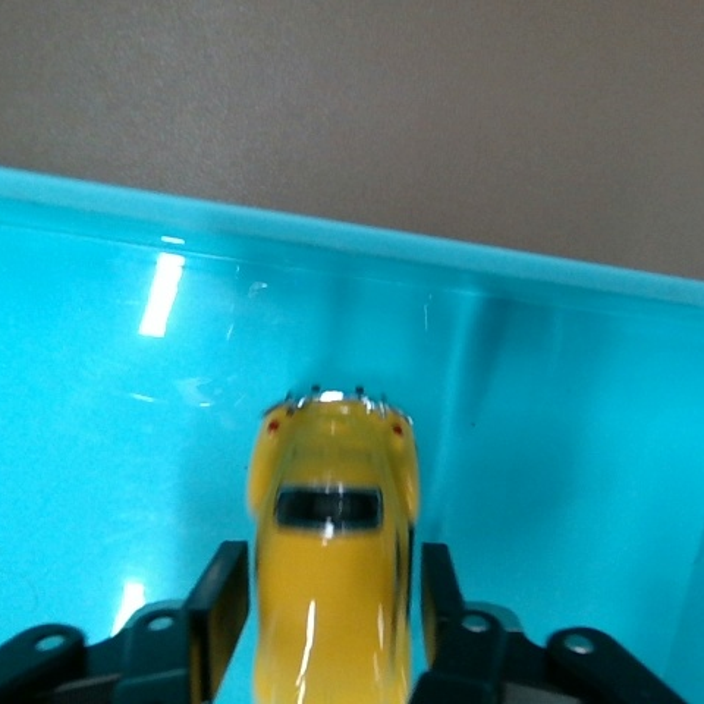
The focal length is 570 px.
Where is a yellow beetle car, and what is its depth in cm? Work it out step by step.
Pixel: (333, 490)
Opposite edges: (257, 547), (411, 547)
Span in the image = 411 - 257 = 154 px
Physical span ~ 4.0 cm
Depth = focal length * physical span / span in the image = 570 * 4.0 / 154 = 14.8 cm
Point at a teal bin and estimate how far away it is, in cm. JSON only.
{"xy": [624, 429], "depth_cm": 19.9}
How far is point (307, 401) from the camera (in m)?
0.162
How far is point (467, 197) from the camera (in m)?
0.179
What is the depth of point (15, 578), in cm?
18.7
